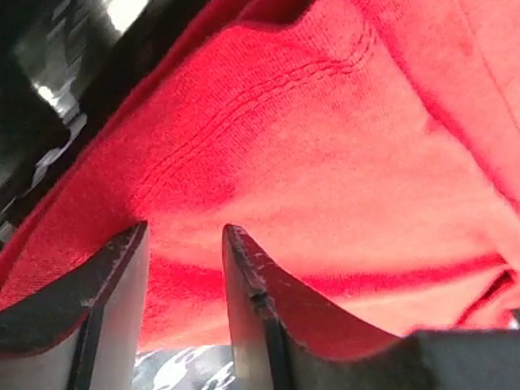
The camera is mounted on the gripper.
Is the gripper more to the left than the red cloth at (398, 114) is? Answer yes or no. yes
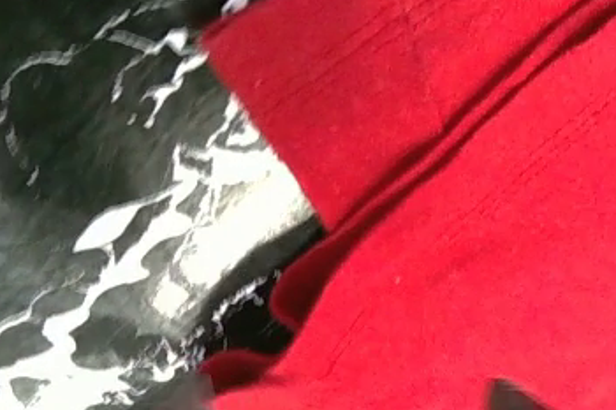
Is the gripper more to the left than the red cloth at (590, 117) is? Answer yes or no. yes
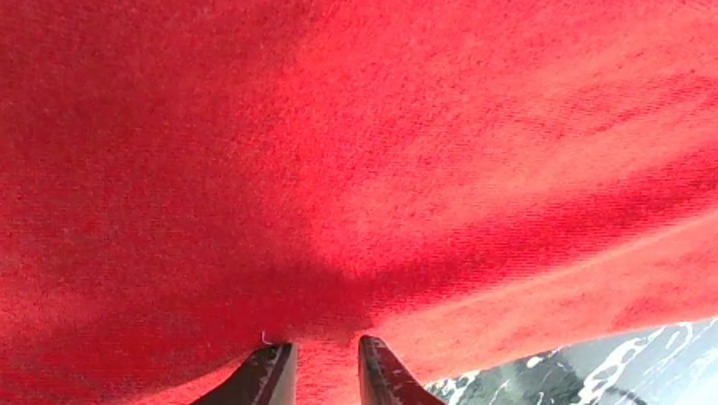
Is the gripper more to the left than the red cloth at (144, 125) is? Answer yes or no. no
